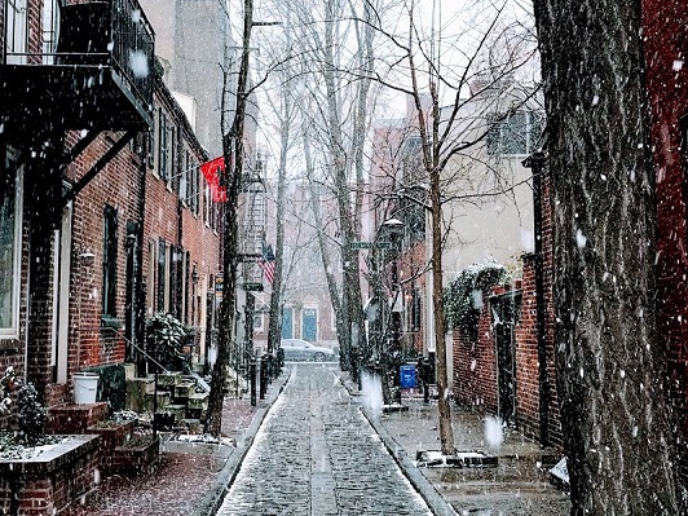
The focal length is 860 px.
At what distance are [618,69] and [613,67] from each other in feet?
0.09

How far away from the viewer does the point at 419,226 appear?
1120 inches

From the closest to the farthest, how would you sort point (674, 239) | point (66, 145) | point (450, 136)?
point (674, 239) → point (66, 145) → point (450, 136)

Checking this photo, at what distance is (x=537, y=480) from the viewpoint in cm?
955

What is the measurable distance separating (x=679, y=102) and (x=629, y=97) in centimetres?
417

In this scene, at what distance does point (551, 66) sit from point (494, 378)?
11.7 m

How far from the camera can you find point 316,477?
1009 cm

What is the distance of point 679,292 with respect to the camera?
8408mm

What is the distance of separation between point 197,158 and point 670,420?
21.5 metres

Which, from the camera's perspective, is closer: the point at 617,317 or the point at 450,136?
the point at 617,317

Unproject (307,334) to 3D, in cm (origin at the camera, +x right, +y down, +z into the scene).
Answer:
(-265, 547, 6138)

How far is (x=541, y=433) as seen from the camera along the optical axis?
40.1 feet

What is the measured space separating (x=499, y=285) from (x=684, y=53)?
8.16 m

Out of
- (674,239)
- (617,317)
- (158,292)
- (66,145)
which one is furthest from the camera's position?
(158,292)

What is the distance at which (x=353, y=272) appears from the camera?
948 inches

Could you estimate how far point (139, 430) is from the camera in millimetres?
11272

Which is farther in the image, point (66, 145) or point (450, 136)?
point (450, 136)

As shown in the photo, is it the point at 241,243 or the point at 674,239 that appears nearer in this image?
the point at 674,239

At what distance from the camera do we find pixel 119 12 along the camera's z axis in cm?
986

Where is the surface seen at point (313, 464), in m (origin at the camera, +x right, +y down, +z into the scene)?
(-0.40, 2.69, 11.09)

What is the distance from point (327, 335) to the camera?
60845 mm

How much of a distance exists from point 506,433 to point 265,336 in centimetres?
4289

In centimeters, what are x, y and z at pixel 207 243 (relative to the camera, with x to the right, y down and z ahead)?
(-436, -45, 2738)
